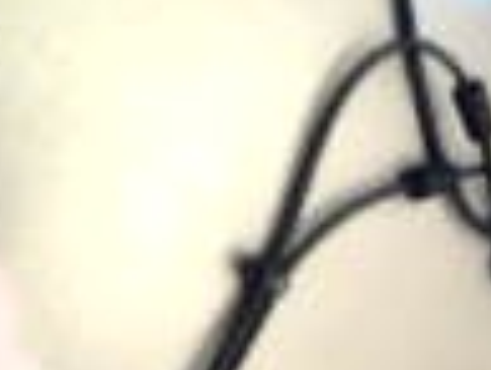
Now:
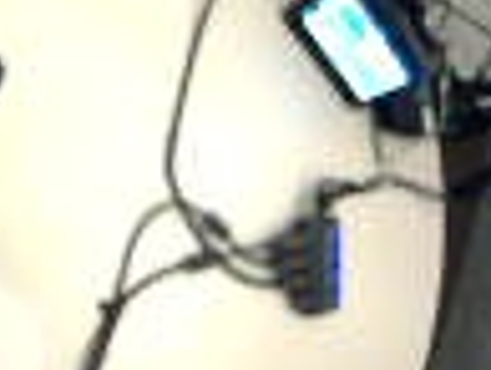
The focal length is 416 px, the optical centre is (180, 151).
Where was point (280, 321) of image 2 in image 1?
[484, 286]
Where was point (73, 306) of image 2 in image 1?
[202, 259]
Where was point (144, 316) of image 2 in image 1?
[330, 280]
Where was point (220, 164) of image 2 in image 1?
[461, 10]
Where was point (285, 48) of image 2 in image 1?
out of view
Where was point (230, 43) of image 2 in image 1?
out of view
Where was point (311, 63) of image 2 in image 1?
out of view
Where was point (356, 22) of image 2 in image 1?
out of view
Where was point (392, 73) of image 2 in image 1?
out of view
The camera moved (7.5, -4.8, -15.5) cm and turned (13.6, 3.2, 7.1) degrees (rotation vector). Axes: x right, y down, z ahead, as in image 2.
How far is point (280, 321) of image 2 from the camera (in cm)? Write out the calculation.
In image 1: (484, 286)
Lens distortion: too large to triangulate
Depth by eye ~ 31.4 cm
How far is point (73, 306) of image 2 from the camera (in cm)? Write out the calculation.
In image 1: (202, 259)
Lens distortion: too large to triangulate
Depth by eye ~ 25.5 cm
